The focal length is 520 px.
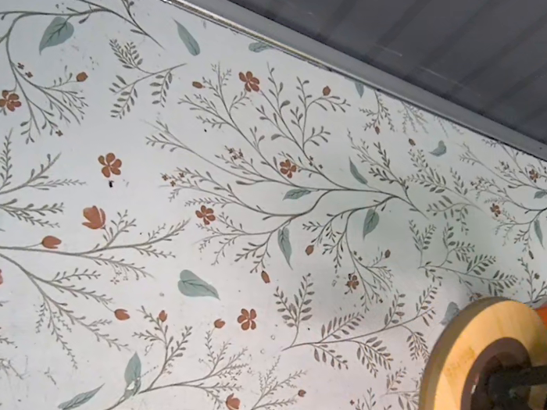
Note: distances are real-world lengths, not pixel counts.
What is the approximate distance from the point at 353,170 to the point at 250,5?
6.81 inches

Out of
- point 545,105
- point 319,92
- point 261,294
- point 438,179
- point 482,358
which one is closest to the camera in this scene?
point 482,358

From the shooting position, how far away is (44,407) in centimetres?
31.4

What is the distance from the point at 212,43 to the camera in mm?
471

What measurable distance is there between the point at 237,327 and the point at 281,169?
0.138m

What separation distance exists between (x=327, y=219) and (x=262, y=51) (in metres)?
0.149

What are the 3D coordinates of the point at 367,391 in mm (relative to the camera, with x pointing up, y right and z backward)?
(-147, 79, -420)

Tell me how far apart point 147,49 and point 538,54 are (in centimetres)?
39.4

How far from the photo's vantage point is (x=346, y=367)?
0.420 m

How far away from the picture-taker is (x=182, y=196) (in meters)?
0.409

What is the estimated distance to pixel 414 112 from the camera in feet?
1.859

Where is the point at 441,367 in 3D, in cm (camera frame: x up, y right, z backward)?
(-8.5, 9.5, -28.0)

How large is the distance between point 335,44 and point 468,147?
0.177 meters

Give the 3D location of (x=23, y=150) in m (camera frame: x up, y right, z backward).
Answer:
(0.030, -0.163, -0.368)

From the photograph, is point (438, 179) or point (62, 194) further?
point (438, 179)

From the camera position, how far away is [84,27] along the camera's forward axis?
1.390ft

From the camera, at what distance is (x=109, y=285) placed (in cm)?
36.0

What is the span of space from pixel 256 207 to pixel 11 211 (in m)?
0.176

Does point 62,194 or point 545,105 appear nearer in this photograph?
point 62,194

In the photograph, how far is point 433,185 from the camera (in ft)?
1.782

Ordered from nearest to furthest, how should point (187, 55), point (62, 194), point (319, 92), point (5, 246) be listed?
1. point (5, 246)
2. point (62, 194)
3. point (187, 55)
4. point (319, 92)

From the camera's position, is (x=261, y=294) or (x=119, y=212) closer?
(x=119, y=212)

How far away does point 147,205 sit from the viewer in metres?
0.394
